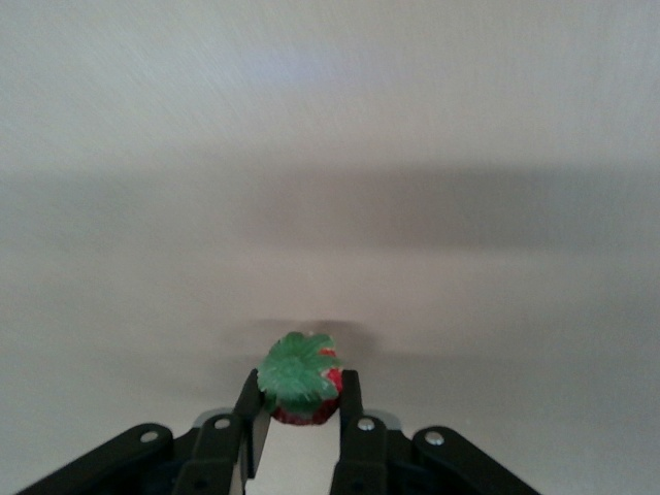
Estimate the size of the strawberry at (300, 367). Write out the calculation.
Physical span ≈ 3.2 cm
Edges: (300, 332), (300, 425)
Span in pixels = 425 - 332 = 93 px
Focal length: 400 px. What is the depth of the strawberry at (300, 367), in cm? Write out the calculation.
Depth = focal length · physical span / span in pixels = 400 · 3.2 / 93 = 13.8 cm
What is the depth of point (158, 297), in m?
0.163
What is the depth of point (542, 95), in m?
0.132
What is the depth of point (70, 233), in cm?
15.7
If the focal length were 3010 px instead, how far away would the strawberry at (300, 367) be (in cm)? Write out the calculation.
Depth = focal length · physical span / span in pixels = 3010 · 3.2 / 93 = 103.6 cm
